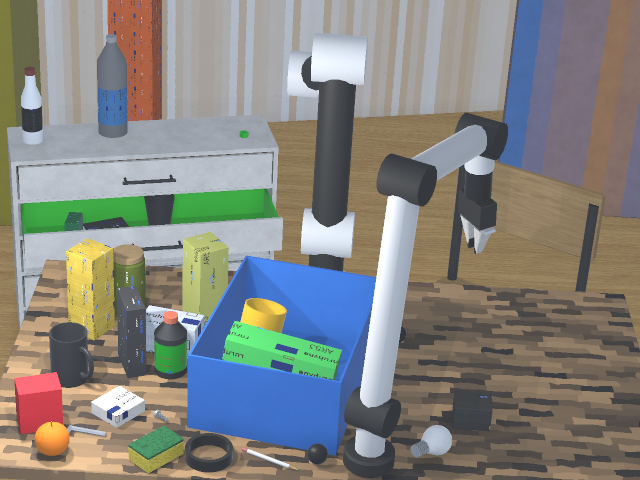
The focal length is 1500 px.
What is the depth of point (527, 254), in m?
5.33
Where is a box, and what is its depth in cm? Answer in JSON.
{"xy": [131, 331], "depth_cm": 301.9}
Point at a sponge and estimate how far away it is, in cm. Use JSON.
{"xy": [156, 449], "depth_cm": 281.0}
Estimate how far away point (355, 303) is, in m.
3.18
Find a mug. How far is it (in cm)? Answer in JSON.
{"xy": [70, 354], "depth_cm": 299.3}
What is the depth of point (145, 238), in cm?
435.5
